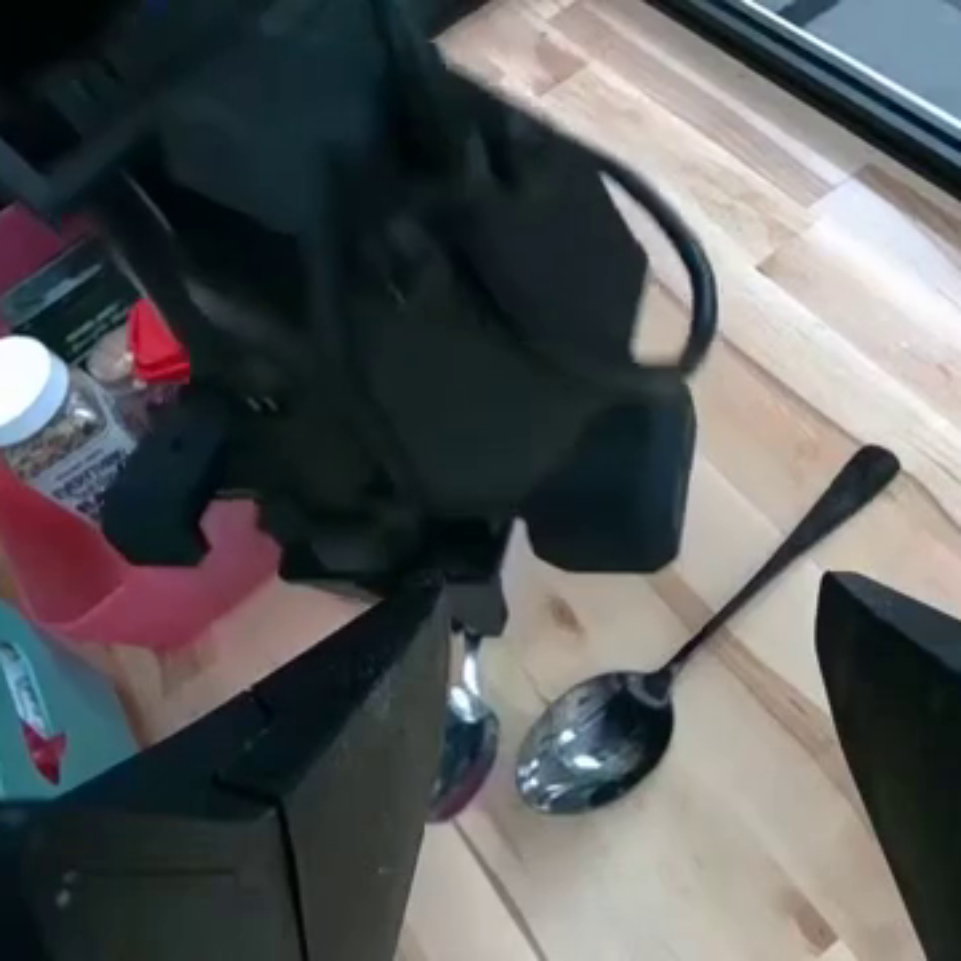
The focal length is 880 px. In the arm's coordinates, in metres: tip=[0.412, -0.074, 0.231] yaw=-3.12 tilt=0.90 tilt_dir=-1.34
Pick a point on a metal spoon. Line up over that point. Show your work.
Metal spoon: at (639, 708)
Where the gripper would land: (764, 848)
Gap right in the image ≈ -0.042 m
Gap up in the image ≈ 0.049 m
Image right, in the arm's axes = (cos(yaw), sin(yaw)) = (cos(-3.12), sin(-3.12)) = (-1.000, -0.022)
Image up, in the arm's axes = (-sin(yaw), cos(yaw)) = (0.022, -1.000)
Move = gap right × image right + gap up × image up = -0.042 × (-1.000, -0.022) + 0.049 × (0.022, -1.000) = (0.043, -0.048) m
Goal = tip + move = (0.412, -0.074) + (0.043, -0.048) = (0.455, -0.122) m
Length of the move = √(0.043² + (-0.048)²) = 0.064 m
Already lined up (within 0.02 m)? 0.064 ≥ 0.02, so no
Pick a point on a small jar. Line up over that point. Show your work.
Small jar: at (25, 415)
Where the gripper would land: (764, 848)
Gap right in the image ≈ -0.260 m
Gap up in the image ≈ 0.147 m
Image right, in the arm's axes = (cos(yaw), sin(yaw)) = (cos(-3.12), sin(-3.12)) = (-1.000, -0.022)
Image up, in the arm's axes = (-sin(yaw), cos(yaw)) = (0.022, -1.000)
Move = gap right × image right + gap up × image up = -0.260 × (-1.000, -0.022) + 0.147 × (0.022, -1.000) = (0.263, -0.141) m
Goal = tip + move = (0.412, -0.074) + (0.263, -0.141) = (0.675, -0.215) m
Length of the move = √(0.263² + (-0.141)²) = 0.298 m
Already lined up (within 0.02 m)? 0.298 ≥ 0.02, so no
